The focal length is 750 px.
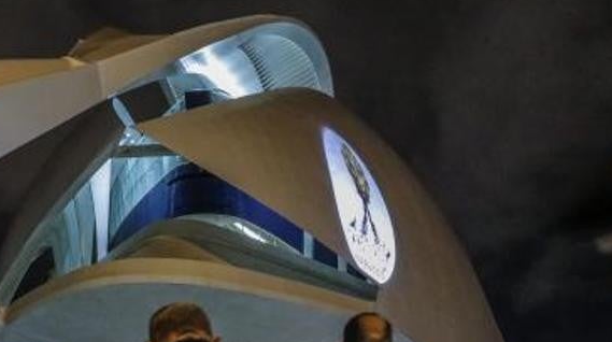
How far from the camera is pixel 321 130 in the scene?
21449 mm

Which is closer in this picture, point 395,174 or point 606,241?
point 606,241

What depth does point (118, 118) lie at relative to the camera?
19.4 m

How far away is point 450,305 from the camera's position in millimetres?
22599

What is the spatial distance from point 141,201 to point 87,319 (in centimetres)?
786

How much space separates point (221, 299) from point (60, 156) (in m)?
7.93

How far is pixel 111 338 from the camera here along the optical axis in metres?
18.9

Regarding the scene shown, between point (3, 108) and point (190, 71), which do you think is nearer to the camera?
point (3, 108)

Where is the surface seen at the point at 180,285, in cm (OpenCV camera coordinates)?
(-274, 248, 1594)

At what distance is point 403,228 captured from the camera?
74.7 ft

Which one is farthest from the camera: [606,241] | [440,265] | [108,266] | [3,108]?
[440,265]

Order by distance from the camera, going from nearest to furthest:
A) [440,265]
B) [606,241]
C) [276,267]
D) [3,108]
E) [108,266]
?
[606,241], [3,108], [108,266], [276,267], [440,265]

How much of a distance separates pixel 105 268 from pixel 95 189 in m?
9.10

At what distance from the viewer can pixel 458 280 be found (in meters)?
24.9

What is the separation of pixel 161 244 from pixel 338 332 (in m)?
5.02

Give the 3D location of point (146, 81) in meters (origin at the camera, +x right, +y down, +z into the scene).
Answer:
(-4.31, -2.42, 20.15)

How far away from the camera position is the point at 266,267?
724 inches

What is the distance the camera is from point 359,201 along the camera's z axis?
20474 millimetres

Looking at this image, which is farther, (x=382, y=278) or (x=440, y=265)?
(x=440, y=265)

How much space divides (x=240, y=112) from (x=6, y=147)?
13.0m

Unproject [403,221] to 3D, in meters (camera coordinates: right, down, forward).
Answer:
(2.94, 1.55, 23.25)

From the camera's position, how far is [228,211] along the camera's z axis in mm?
21967

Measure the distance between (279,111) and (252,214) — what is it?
3.45m
